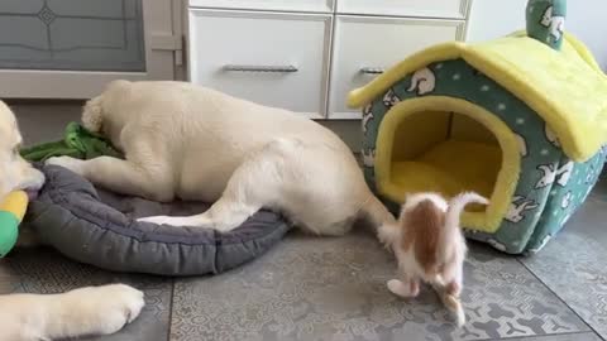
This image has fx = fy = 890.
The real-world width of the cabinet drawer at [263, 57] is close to 0.39 m.
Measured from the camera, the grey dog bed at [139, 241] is 1.82 m away.
